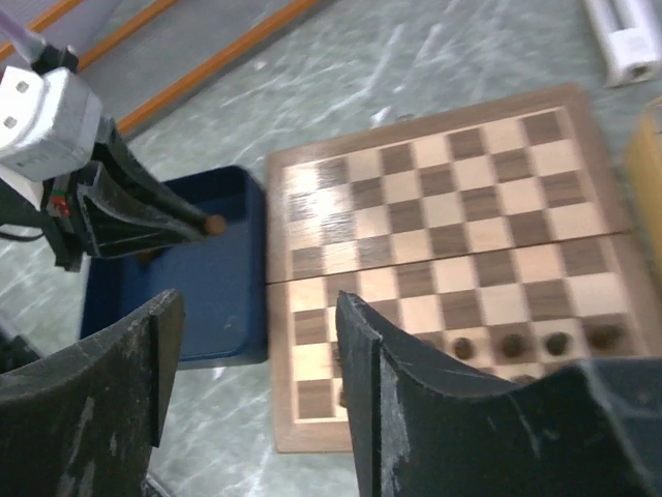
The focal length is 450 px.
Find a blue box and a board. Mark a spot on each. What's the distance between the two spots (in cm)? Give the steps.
Blue box: pixel (215, 268), depth ~ 47.1 cm
Board: pixel (450, 214), depth ~ 38.1 cm
Difference across the image ~ 21.8 cm
Depth difference = 47.1 - 38.1 = 9.0 cm
Straight-line distance = sqrt(difference across the image**2 + depth difference**2) = sqrt(21.8**2 + 9.0**2) = 23.6 cm
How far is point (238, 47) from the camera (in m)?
0.549
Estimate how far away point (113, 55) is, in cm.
65.9
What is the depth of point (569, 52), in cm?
42.3
